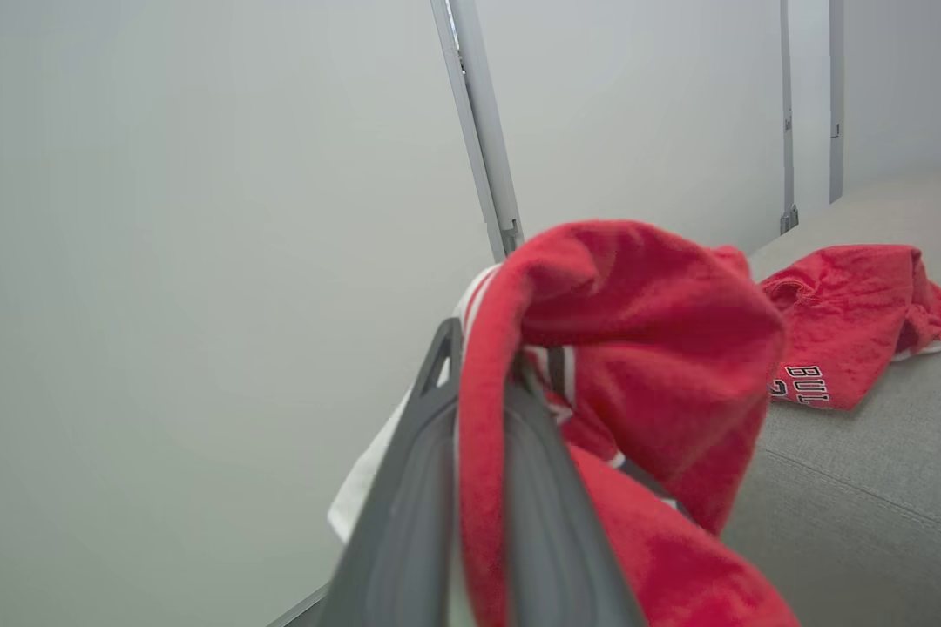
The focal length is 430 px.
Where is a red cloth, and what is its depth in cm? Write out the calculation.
Pixel: (868, 314)
Edge pixels: (804, 257), (879, 374)
Apparent span = √((879 − 804)² + (374 − 257)²) = 139 px
True span ≈ 12.7 cm
Distance = focal length × true span ÷ apparent span = 430 × 12.7 ÷ 139 = 39.3 cm
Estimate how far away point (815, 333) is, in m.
0.386
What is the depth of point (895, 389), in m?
0.359
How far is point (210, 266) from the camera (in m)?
0.508
